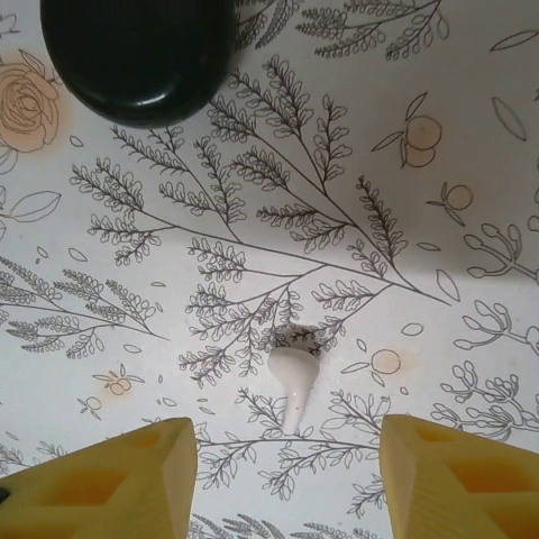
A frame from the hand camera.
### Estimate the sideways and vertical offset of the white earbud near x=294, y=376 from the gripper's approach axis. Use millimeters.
Go 3 mm to the right and 20 mm down.

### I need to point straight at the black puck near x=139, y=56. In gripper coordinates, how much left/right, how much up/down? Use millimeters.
In gripper coordinates, pointing the fingers straight at the black puck near x=139, y=56 calls for a shift of 36 mm to the left and 74 mm up.

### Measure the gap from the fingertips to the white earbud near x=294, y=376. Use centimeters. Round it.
Something like 5 cm.

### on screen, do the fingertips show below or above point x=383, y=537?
The fingertips appear above point x=383, y=537 in the image.

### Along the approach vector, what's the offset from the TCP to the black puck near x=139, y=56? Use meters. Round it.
Estimated 0.05 m.

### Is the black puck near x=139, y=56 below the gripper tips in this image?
No.

